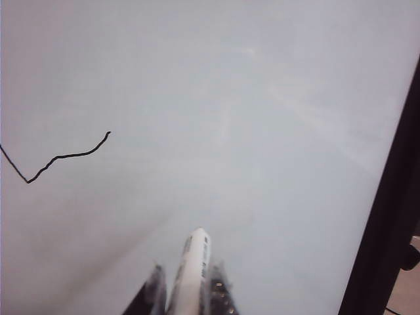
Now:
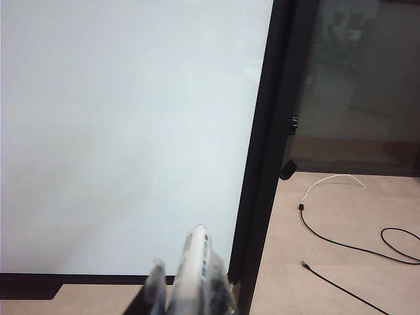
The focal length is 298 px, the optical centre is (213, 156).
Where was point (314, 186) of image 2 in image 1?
hidden
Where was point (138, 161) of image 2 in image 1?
[239, 234]
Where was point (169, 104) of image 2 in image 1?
[281, 178]
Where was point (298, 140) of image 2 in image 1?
hidden
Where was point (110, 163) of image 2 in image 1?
[210, 234]
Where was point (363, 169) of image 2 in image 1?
out of view
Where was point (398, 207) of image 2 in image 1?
out of view
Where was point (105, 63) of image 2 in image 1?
[221, 135]
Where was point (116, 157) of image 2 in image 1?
[217, 229]
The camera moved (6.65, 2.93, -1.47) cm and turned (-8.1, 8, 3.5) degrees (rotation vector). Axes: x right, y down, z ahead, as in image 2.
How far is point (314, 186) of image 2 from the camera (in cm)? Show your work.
In image 1: hidden, so can't triangulate
Estimated depth ≈ 202.7 cm
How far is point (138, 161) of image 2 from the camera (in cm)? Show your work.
In image 1: (239, 234)
Lens distortion: small
Without the rotation = (239, 234) rotated by (8.1, -8, -3.5) degrees = (200, 190)
Disparity in x = 200 - 138 = 62 px
Pixels from centre = 200 - 213 = -13 px
Depth = (focal length × move right - pixels from centre × move ahead) / disparity = (298 × 6.65 - (-13) × (-1.47)) / 62 = (1981.7 - 19.11) / 62 = 1962.59 / 62 = 31.7 cm
